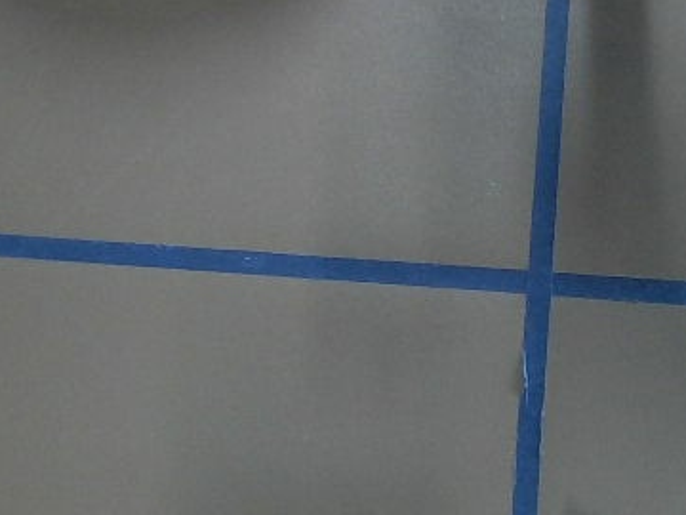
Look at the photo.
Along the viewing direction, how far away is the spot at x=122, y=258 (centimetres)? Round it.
Estimated at 39 cm.
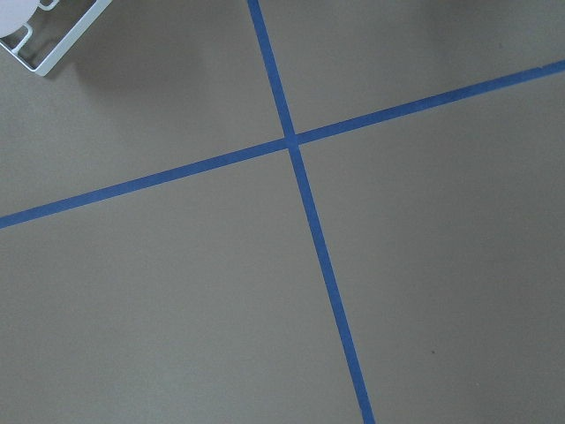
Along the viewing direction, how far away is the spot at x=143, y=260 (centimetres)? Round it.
Estimated at 38 cm.
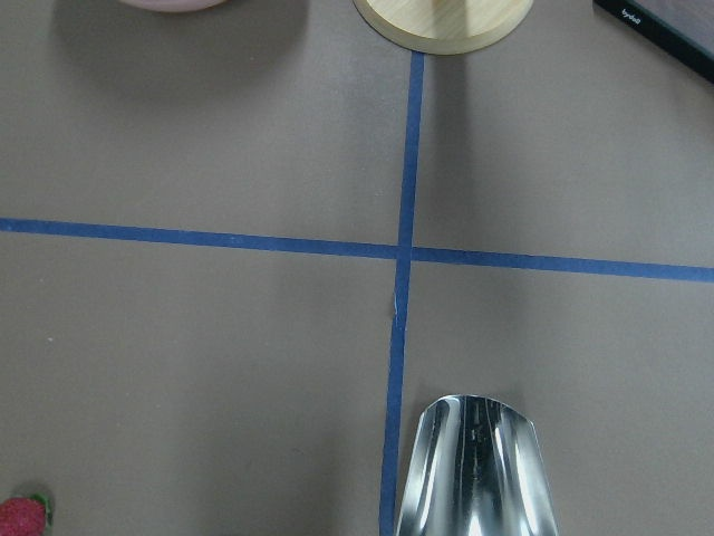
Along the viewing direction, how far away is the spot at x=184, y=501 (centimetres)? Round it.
Estimated at 34 cm.
